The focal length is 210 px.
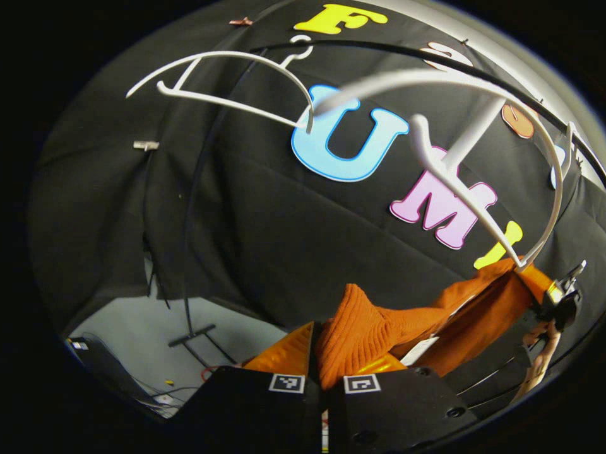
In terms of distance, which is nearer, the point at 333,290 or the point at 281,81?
the point at 281,81

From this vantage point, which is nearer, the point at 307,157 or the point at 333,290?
the point at 307,157

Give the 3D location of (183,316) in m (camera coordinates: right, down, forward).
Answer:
(-0.641, 0.519, 0.822)

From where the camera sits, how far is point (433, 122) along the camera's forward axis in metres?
0.442

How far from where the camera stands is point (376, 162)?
0.528m

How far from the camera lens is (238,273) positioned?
2.709ft

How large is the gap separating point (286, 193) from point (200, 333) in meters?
0.866

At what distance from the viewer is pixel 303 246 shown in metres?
0.691

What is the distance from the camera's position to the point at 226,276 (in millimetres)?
856

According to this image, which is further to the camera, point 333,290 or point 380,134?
point 333,290

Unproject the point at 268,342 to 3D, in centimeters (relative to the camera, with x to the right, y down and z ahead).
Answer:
(-20.1, 69.2, 90.0)

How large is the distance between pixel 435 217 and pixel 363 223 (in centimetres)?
24.2

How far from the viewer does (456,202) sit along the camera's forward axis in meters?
0.507

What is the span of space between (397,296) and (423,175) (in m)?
0.531

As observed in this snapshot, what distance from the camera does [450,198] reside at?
0.509m

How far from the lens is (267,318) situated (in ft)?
3.126

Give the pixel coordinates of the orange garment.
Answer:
[363, 328]

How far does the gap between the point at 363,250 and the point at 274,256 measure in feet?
1.059
